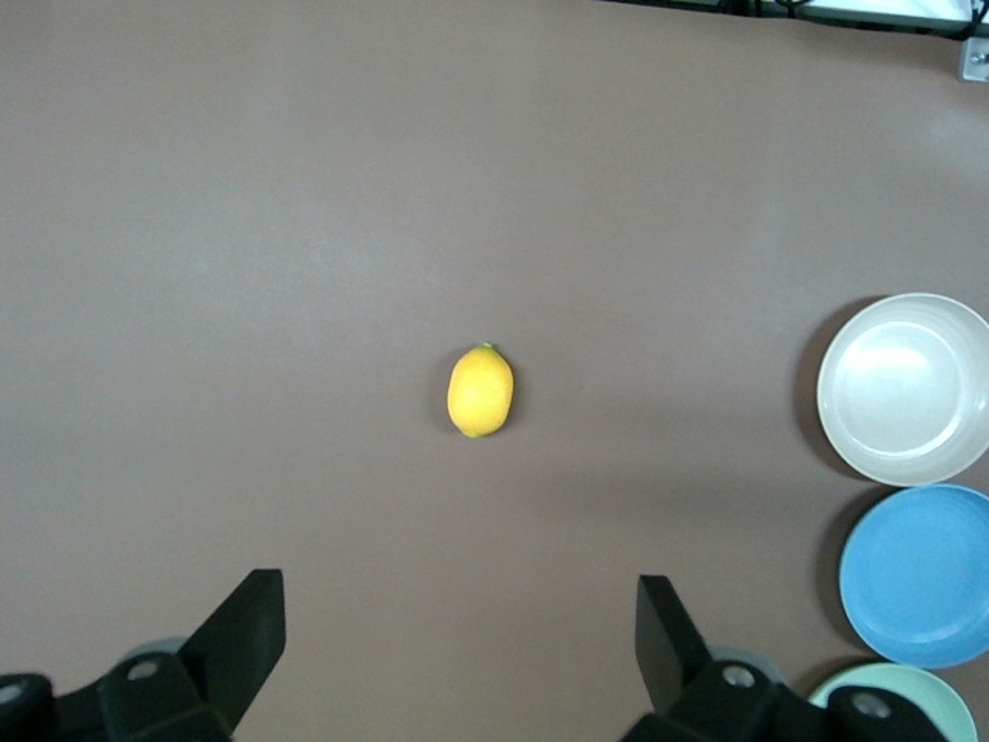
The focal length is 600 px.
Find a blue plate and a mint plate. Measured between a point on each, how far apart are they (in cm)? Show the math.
Blue plate: pixel (920, 575), depth ≈ 63.8 cm
Mint plate: pixel (931, 693), depth ≈ 63.4 cm
Offset in the image plane ≈ 12.3 cm
Depth offset = 63.8 - 63.4 = 0.4 cm
Distance = √(offset in the image plane² + depth offset²) = √(12.3² + 0.4²) = 12.3 cm
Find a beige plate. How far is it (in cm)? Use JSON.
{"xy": [904, 387], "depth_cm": 62.3}
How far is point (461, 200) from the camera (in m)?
0.61
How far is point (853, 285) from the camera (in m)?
0.62
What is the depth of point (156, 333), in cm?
61.6
